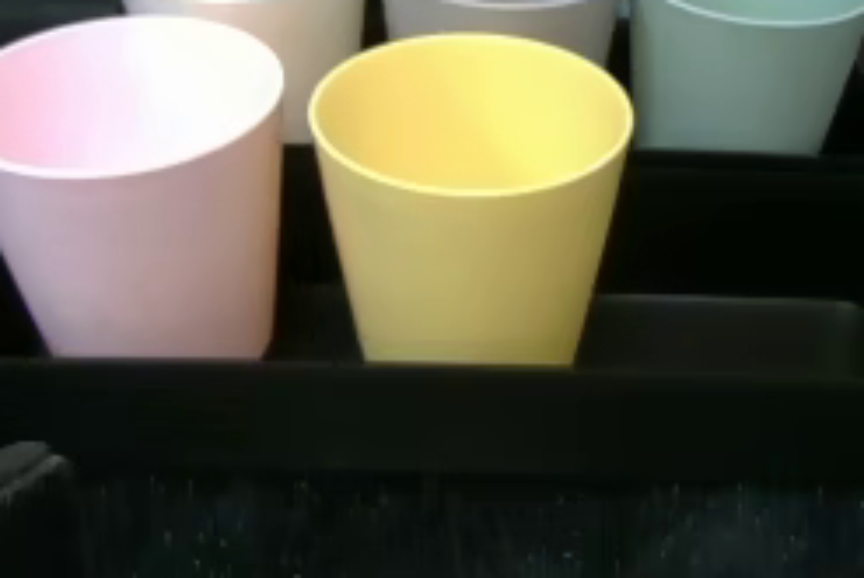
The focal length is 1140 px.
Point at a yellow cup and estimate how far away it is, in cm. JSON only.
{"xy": [470, 127], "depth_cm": 29.3}
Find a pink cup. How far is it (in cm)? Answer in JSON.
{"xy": [113, 117], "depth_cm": 29.6}
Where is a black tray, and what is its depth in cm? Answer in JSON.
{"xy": [788, 331], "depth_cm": 34.0}
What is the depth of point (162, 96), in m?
0.300
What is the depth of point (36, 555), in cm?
9.8
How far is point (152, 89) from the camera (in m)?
0.299
